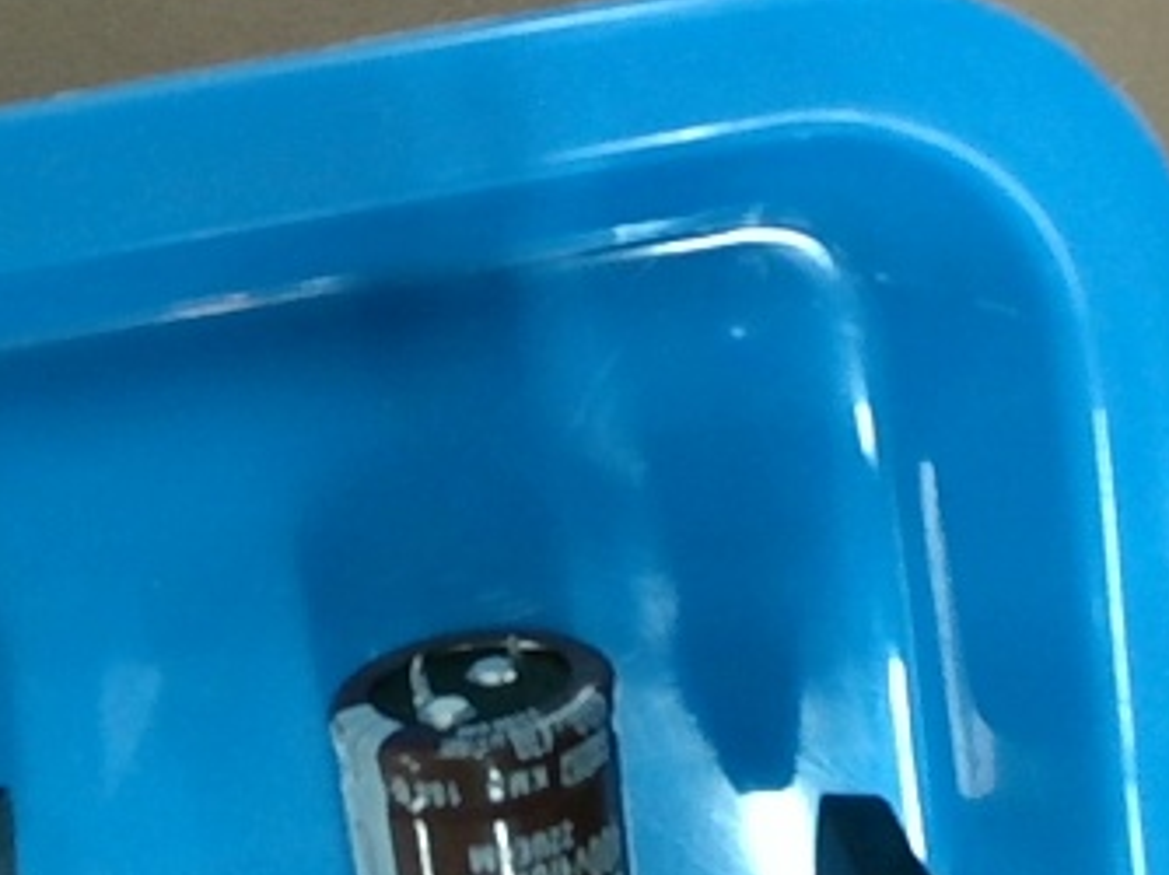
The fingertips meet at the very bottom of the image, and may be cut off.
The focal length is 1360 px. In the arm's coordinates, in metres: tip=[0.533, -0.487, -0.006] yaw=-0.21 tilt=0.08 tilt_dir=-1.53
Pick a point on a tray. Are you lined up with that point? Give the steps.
Tray: pixel (743, 330)
Where the gripper would land: (416, 867)
Gap right in the picture: about 0.039 m
Gap up in the picture: about 0.066 m
Picture right, in the arm's axes = (cos(yaw), sin(yaw)) = (cos(-0.21), sin(-0.21)) = (0.978, -0.208)
Picture up, in the arm's axes = (-sin(yaw), cos(yaw)) = (0.208, 0.978)
Move = gap right * picture right + gap up * picture up = 0.039 * (0.978, -0.208) + 0.066 * (0.208, 0.978) = (0.052, 0.056) m
Target = tip + move = (0.533, -0.487) + (0.052, 0.056) = (0.585, -0.431) m
Distance to move = sqrt(0.052^2 + 0.056^2) = 0.076 m
Lined up (within 0.02 m)? 0.076 >= 0.02, so no
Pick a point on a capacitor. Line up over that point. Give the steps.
Capacitor: pixel (470, 740)
Where the gripper would land: (416, 867)
Gap right in the picture: about 0.008 m
Gap up in the picture: about 0.030 m
Picture right, in the arm's axes = (cos(yaw), sin(yaw)) = (cos(-0.21), sin(-0.21)) = (0.978, -0.208)
Picture up, in the arm's axes = (-sin(yaw), cos(yaw)) = (0.208, 0.978)
Move = gap right * picture right + gap up * picture up = 0.008 * (0.978, -0.208) + 0.030 * (0.208, 0.978) = (0.014, 0.028) m
Target = tip + move = (0.533, -0.487) + (0.014, 0.028) = (0.547, -0.459) m
Distance to move = sqrt(0.014^2 + 0.028^2) = 0.031 m
Lined up before moving (within 0.02 m)? 0.031 >= 0.02, so no
